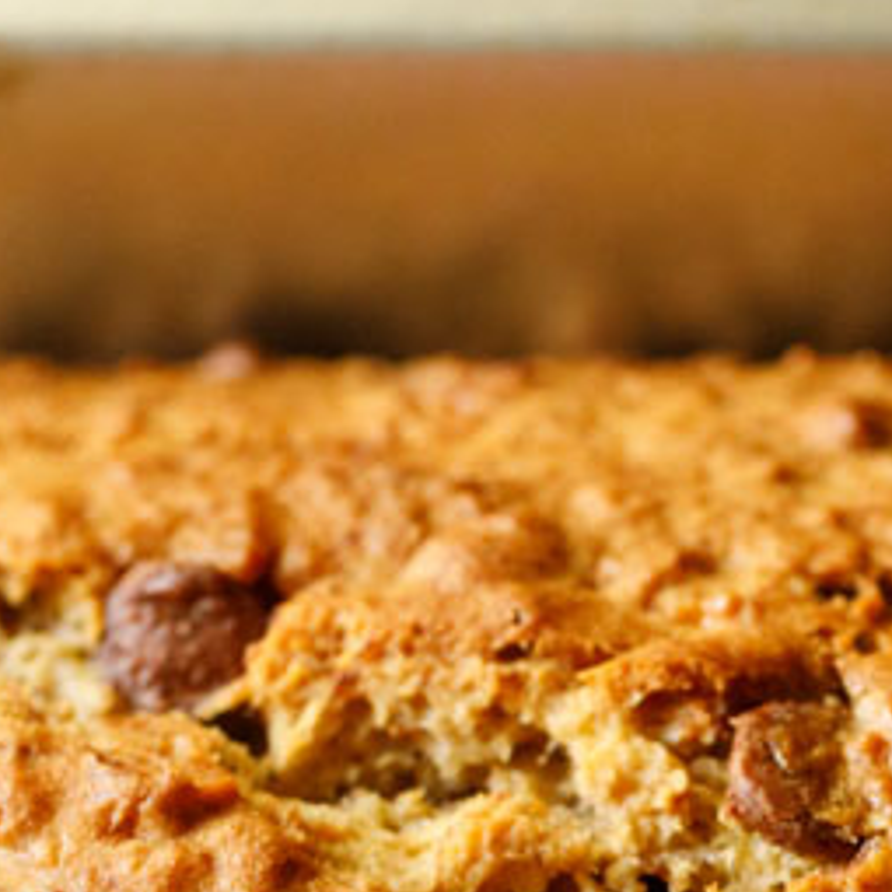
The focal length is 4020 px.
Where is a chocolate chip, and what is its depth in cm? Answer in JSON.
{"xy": [176, 631], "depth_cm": 28.9}
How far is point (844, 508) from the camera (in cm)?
29.8
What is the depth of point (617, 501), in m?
0.299
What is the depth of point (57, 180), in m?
0.321
